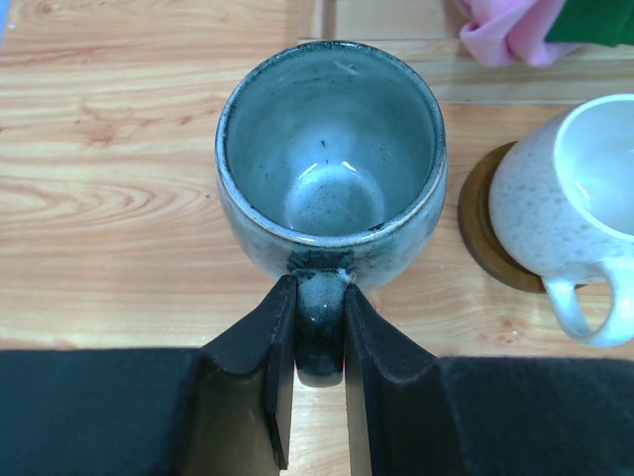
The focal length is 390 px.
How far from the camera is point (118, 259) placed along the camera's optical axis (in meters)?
0.285

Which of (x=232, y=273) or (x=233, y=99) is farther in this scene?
(x=232, y=273)

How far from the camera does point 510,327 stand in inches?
10.07

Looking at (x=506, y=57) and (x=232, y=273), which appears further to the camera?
(x=232, y=273)

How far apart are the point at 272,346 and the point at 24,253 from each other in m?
0.300

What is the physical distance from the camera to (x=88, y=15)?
341mm

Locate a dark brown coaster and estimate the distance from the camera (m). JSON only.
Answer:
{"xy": [480, 233], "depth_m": 0.261}

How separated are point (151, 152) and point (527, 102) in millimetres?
294

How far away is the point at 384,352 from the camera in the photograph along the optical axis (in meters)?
0.080

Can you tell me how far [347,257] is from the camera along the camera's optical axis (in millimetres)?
131

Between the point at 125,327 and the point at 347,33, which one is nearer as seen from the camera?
the point at 125,327

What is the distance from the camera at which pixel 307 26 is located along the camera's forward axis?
10.31 inches

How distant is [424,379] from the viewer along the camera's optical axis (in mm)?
40

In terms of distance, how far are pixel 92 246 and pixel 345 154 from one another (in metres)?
0.217

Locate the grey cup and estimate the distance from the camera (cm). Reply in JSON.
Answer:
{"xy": [330, 160], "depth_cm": 18.6}

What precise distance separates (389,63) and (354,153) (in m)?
0.049

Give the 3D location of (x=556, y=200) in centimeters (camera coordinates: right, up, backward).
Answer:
(11.1, 1.9, -18.3)

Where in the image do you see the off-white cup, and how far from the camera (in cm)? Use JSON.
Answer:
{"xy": [565, 208], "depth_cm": 18.0}

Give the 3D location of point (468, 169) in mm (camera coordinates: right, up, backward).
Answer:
(107, 53, -285)

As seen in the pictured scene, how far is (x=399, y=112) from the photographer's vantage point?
153 millimetres
